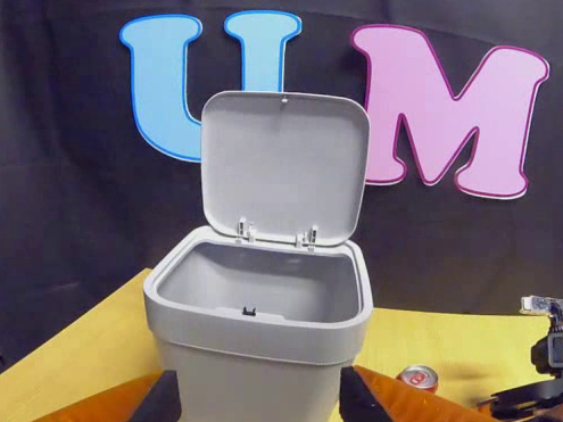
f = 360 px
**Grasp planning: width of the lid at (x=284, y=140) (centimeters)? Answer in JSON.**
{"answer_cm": 19.6}

